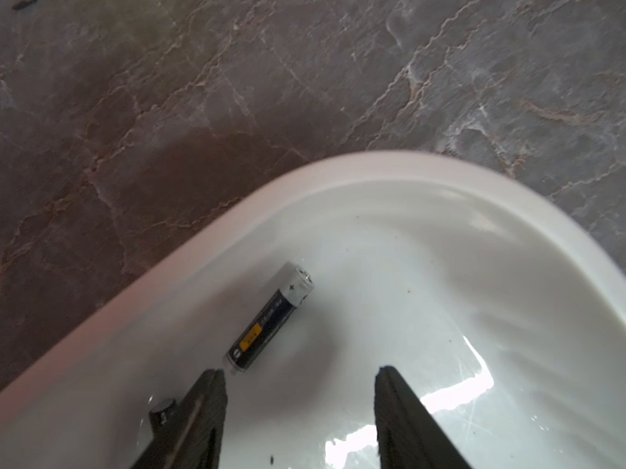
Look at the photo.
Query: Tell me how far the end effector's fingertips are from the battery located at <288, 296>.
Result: ~0.03 m
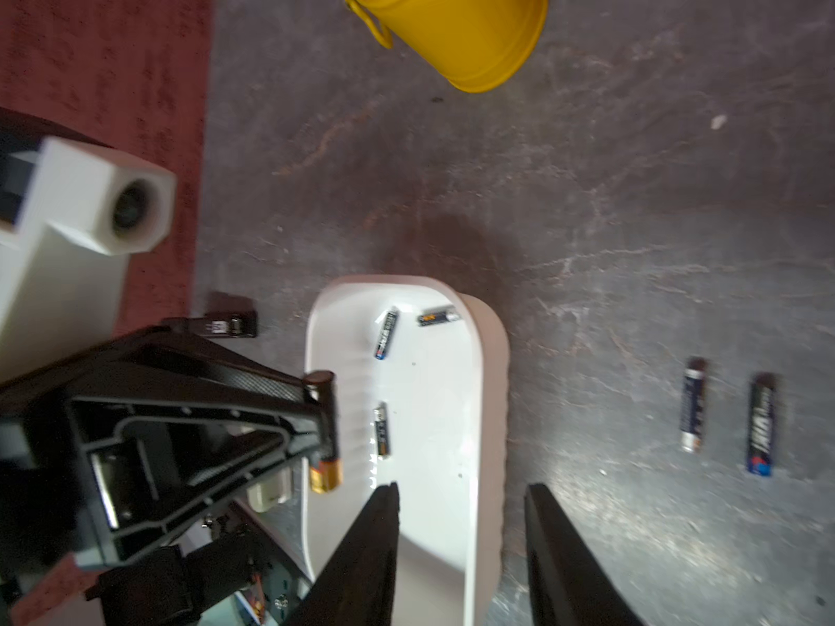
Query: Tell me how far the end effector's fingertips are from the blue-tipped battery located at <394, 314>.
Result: ~0.23 m
